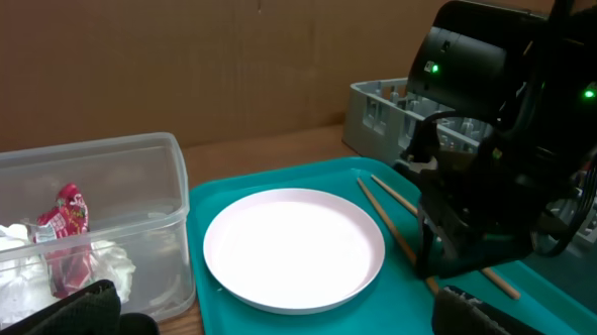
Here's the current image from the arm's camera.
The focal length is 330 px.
<question>how far sideways is the teal tray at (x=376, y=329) from the tool tip
Answer in millimeters.</question>
<answer>83 millimetres to the right</answer>
<question>What lateral offset separates the red wrapper from the gripper's fingertips, in millimeters?</question>
<answer>219 millimetres to the left</answer>
<question>camera to the red wrapper distance pls
Answer in millimeters.</question>
<answer>331 millimetres</answer>
